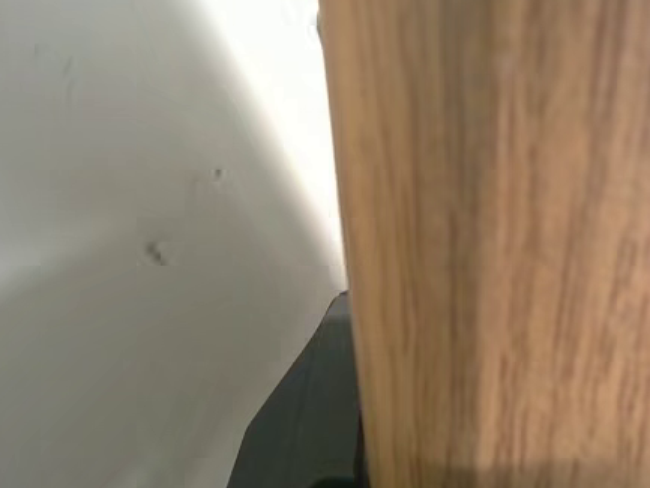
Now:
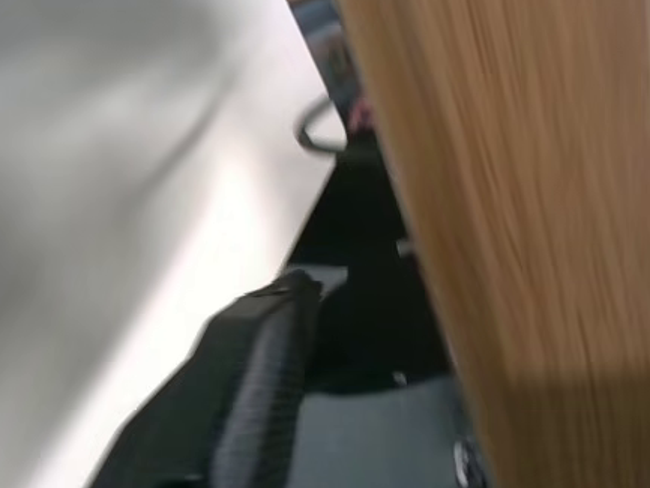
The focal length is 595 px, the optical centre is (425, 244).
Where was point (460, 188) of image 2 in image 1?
moved
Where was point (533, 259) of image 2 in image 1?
moved
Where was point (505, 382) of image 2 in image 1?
moved
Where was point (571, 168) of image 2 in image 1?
moved
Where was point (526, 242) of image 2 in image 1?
moved
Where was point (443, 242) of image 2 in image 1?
moved
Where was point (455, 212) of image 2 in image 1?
moved
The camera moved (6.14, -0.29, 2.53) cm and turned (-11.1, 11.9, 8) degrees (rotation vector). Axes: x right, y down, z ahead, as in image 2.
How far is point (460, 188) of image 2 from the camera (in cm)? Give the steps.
Same point in image 1: it moved, so can't triangulate
Estimated depth: about 7.2 cm
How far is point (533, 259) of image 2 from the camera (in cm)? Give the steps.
Same point in image 1: it moved, so can't triangulate
Estimated depth: about 7.4 cm
